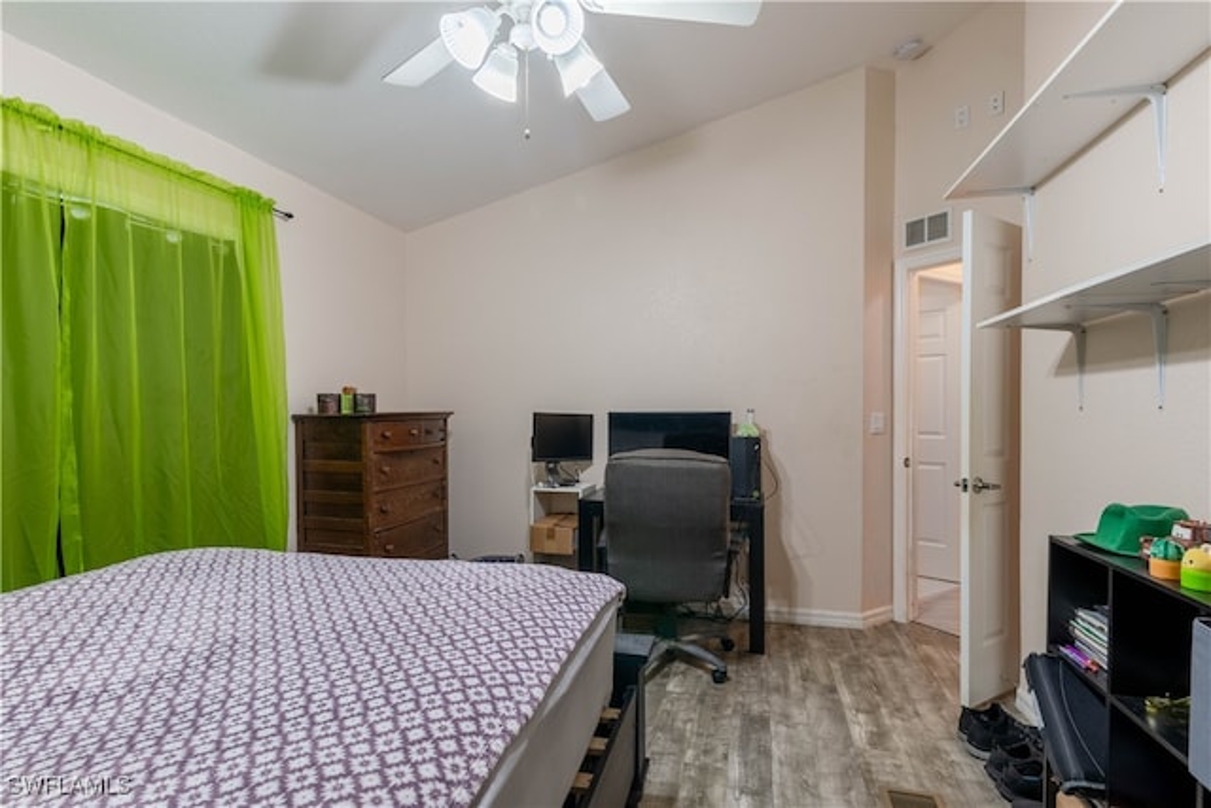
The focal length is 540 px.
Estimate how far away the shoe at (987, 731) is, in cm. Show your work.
Edge pixels: (966, 748), (1020, 721)
Physical span across the view ≈ 21.6 cm
Span in the image = √((1020 − 966)² + (748 − 721)²) = 60 px
Depth = focal length × physical span ÷ span in the image = 540 × 21.6 ÷ 60 = 194.4 cm
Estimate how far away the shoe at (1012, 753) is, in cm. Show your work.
Edge pixels: (985, 765), (1040, 739)
Physical span across the view ≈ 20.7 cm
Span in the image = √((1040 − 985)² + (765 − 739)²) = 61 px
Depth = focal length × physical span ÷ span in the image = 540 × 20.7 ÷ 61 = 183.2 cm
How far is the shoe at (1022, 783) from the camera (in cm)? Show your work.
Edge pixels: (995, 783), (1042, 783)
Physical span across the view ≈ 14.6 cm
Span in the image = 1042 − 995 = 47 px
Depth = focal length × physical span ÷ span in the image = 540 × 14.6 ÷ 47 = 167.7 cm
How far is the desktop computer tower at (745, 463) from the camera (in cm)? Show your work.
Edge pixels: (745, 435), (745, 498)
Physical span across the view ≈ 34.2 cm
Span in the image = 498 − 435 = 63 px
Depth = focal length × physical span ÷ span in the image = 540 × 34.2 ÷ 63 = 293.1 cm
